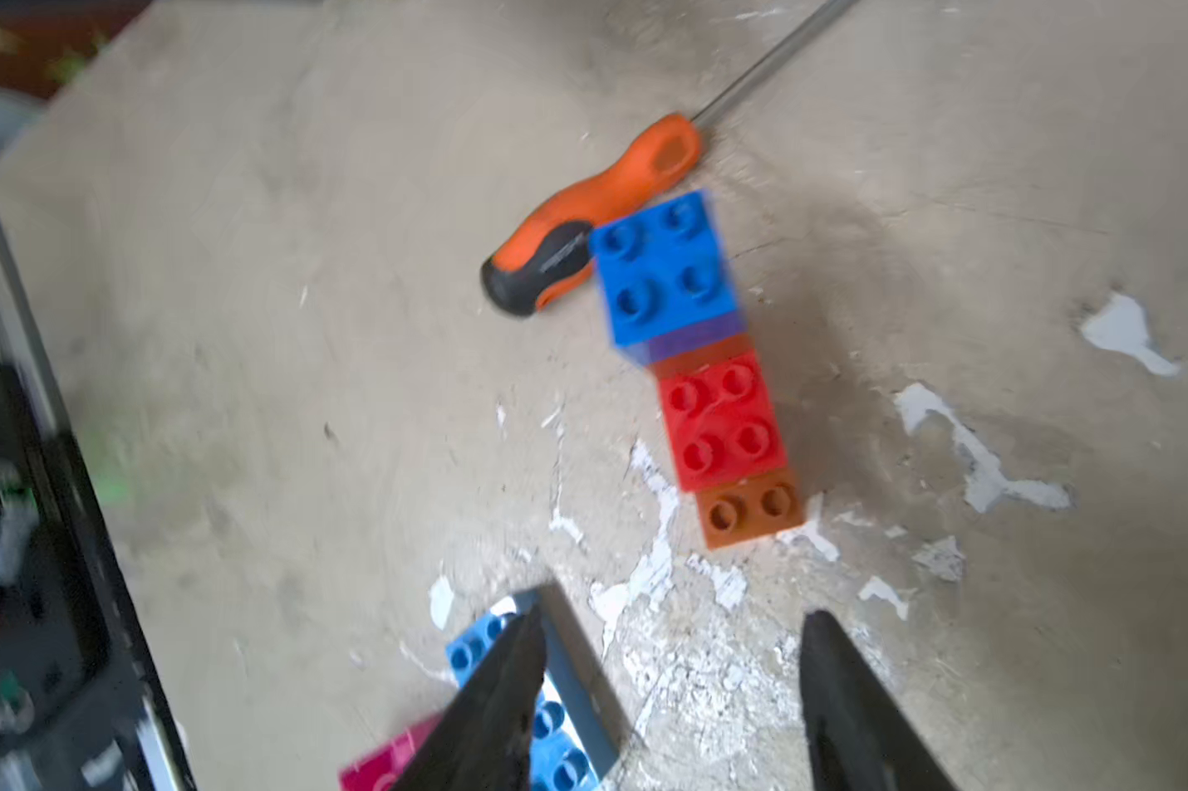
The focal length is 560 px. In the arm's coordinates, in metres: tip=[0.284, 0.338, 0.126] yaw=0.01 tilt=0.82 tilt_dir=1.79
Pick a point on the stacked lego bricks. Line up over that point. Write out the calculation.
Stacked lego bricks: at (701, 349)
Where the gripper would land: (737, 588)
Gap right in the picture ≈ 0.000 m
Gap up in the picture ≈ 0.061 m
Picture right, in the arm's axes = (cos(yaw), sin(yaw)) = (cos(0.01), sin(0.01)) = (1.000, 0.010)
Picture up, in the arm's axes = (-sin(yaw), cos(yaw)) = (-0.010, 1.000)
Move = gap right * picture right + gap up * picture up = 0.000 * (1.000, 0.010) + 0.061 * (-0.010, 1.000) = (-0.001, 0.061) m
Target = tip + move = (0.284, 0.338) + (-0.001, 0.061) = (0.283, 0.399) m
Length of the move = sqrt((-0.001)^2 + 0.061^2) = 0.061 m
Already lined up (within 0.02 m)? 0.061 >= 0.02, so no
